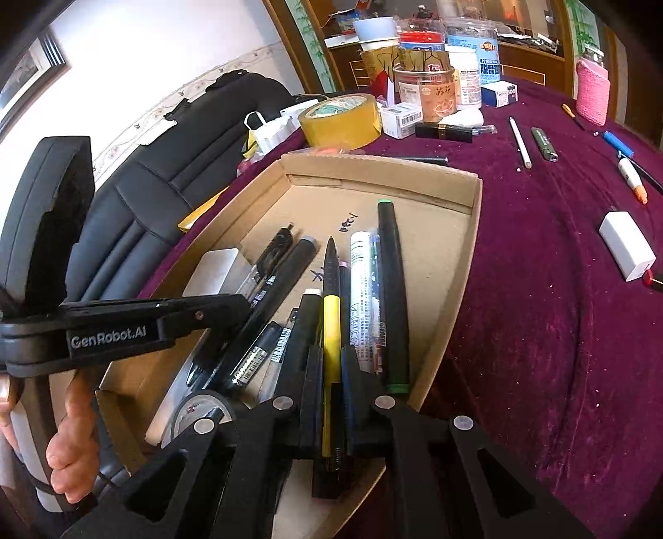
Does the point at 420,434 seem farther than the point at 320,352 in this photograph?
No

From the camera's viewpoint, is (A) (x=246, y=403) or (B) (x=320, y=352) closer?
(B) (x=320, y=352)

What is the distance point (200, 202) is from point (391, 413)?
1.10 meters

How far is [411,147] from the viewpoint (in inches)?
10.12

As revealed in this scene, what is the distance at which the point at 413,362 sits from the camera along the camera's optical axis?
0.13m

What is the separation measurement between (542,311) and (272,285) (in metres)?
0.19

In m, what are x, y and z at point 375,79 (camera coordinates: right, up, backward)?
(0.073, 0.316, -0.291)

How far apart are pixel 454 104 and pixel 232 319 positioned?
36.5cm

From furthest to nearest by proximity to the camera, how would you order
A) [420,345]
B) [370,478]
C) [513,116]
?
[513,116] → [420,345] → [370,478]

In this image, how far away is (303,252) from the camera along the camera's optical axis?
18.7 centimetres

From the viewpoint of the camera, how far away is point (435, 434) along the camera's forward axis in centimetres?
6.4

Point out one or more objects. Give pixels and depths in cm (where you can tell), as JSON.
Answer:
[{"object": "pink cup", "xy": [593, 91]}, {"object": "black sofa", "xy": [174, 166], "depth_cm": 84.0}, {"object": "yellow-and-black pen", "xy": [332, 324], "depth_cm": 13.0}, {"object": "white adapter", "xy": [626, 245]}, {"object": "tray", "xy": [473, 232], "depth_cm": 12.9}]

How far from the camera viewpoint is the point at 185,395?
14.7 cm

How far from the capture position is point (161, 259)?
857mm

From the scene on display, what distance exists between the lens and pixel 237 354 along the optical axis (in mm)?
151

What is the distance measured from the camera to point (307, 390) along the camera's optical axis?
0.284ft

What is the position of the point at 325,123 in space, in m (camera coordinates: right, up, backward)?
(-0.002, 0.197, -0.264)

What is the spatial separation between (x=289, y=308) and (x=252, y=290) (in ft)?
0.10
